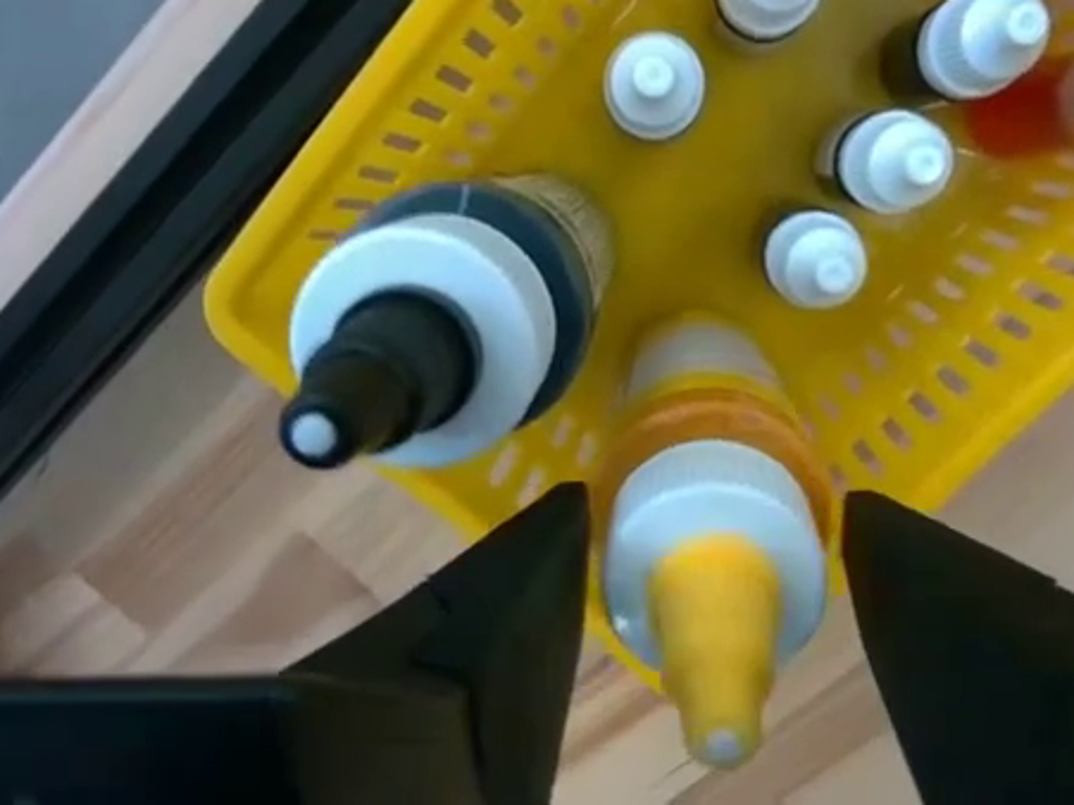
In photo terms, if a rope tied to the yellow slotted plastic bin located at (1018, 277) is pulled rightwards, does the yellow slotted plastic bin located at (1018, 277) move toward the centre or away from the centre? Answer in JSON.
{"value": "away from the centre"}
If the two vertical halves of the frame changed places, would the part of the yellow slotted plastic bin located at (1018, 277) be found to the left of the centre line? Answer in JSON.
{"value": "yes"}
